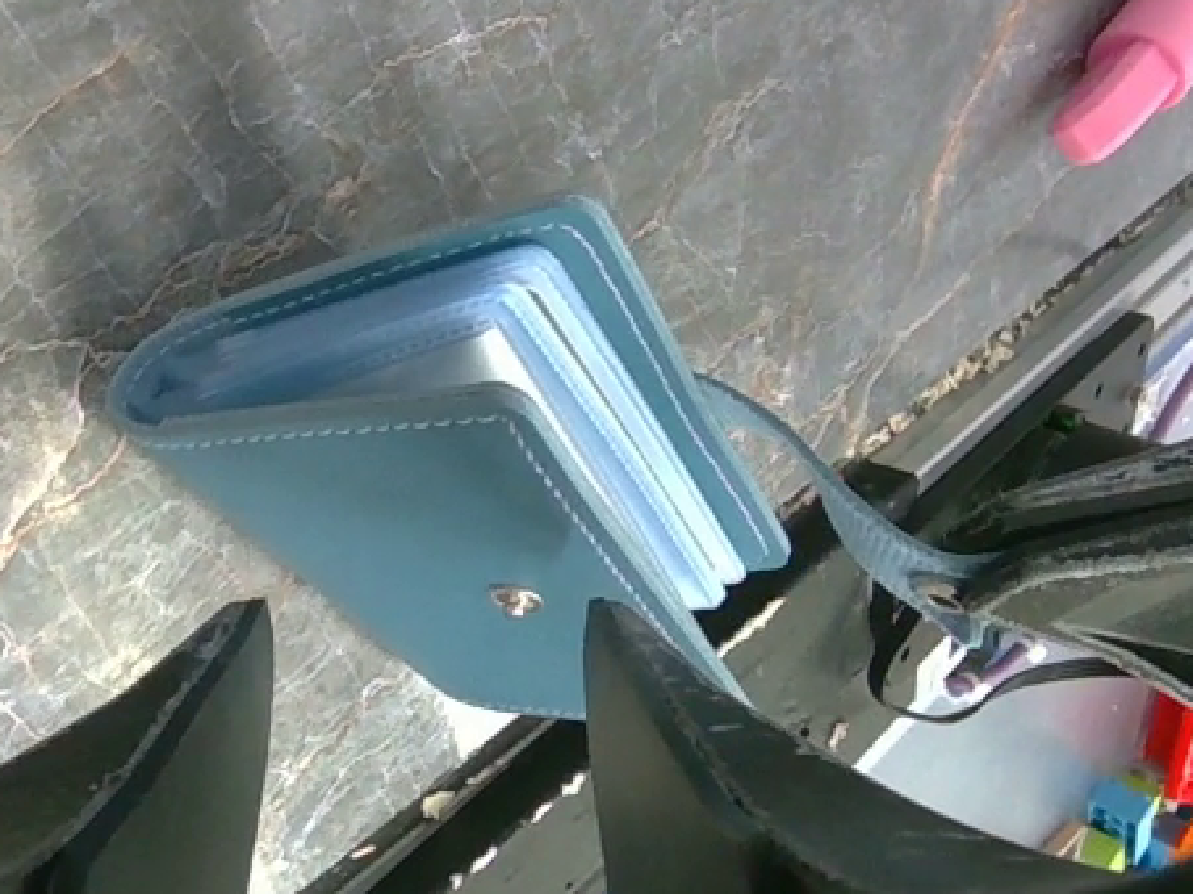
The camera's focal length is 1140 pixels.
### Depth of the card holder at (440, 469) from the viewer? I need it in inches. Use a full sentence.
The depth of the card holder at (440, 469) is 5.8in.

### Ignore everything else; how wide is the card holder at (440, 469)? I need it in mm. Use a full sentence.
Side to side, the width of the card holder at (440, 469) is about 67mm.

